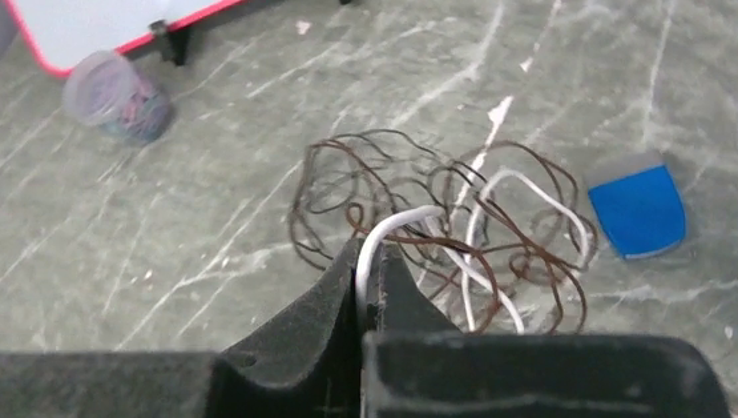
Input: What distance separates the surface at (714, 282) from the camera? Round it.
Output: The surface at (714, 282) sits about 30 centimetres away.
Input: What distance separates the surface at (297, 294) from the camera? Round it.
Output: The surface at (297, 294) sits about 39 centimetres away.
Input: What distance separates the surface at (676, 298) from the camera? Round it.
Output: The surface at (676, 298) sits about 30 centimetres away.
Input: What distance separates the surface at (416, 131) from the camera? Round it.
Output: The surface at (416, 131) sits about 39 centimetres away.
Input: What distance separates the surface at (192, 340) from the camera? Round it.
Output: The surface at (192, 340) sits about 41 centimetres away.
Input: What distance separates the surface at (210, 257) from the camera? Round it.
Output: The surface at (210, 257) sits about 42 centimetres away.
